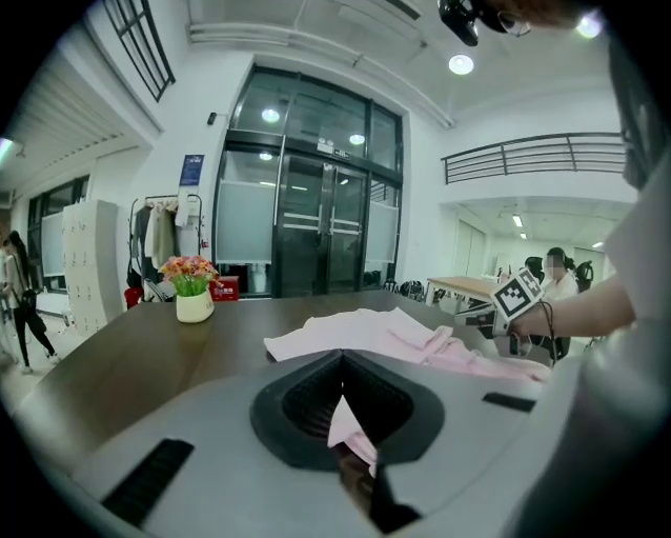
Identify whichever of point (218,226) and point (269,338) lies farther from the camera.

point (218,226)

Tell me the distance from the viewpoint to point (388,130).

about 2.95 m

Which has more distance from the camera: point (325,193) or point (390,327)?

point (325,193)

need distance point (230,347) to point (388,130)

about 4.62 m

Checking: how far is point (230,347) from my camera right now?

about 0.30 m

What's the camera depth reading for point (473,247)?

about 4.91 m

